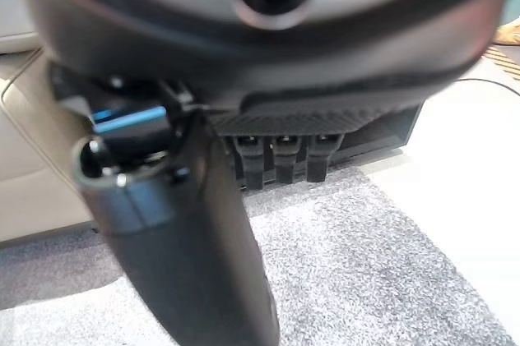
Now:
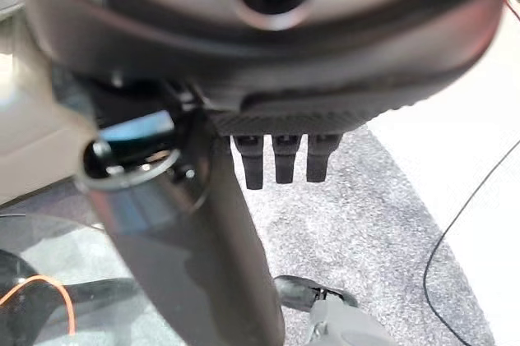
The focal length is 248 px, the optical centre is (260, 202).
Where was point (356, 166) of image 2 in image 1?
[403, 268]
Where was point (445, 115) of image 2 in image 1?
[508, 220]
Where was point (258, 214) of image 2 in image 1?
hidden
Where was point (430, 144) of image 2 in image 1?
[499, 252]
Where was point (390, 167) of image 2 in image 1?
[451, 276]
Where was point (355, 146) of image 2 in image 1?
[399, 243]
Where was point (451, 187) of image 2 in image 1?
out of view
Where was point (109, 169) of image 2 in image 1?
on the gripper
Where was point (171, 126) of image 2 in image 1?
moved
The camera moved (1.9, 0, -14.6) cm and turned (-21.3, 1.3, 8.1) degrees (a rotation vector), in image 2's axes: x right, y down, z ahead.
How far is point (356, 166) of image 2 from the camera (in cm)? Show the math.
Same point in image 1: (403, 268)
Lens distortion: small
Corrected for the turn = (403, 268) rotated by (21.3, -1.3, -8.1) degrees = (395, 154)
Parallax in x = 395 - 356 = 39 px
Pixels from centre = 395 - 260 = 135 px
Depth = (focal length * move right - pixels from centre * move ahead) / parallax = (248 * 1.9 - 135 * (-14.6)) / 39 = (471.2 - (-1971)) / 39 = 2442.2 / 39 = 62.6 cm
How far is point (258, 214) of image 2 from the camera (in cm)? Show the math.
Same point in image 1: hidden, so can't triangulate
Depth by eye ≈ 62.5 cm
